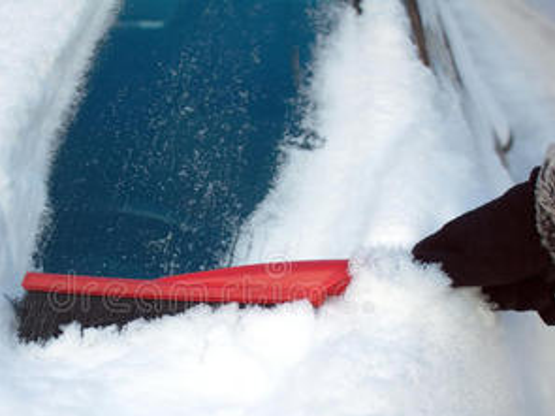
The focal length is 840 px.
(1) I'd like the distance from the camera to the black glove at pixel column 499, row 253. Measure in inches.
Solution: 29.5 inches.
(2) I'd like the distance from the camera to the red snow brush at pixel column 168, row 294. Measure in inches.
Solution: 37.2 inches.
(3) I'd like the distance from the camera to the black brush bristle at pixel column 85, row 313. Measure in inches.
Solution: 37.7 inches.
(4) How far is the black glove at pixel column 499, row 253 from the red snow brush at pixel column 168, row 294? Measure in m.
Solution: 0.365 meters.
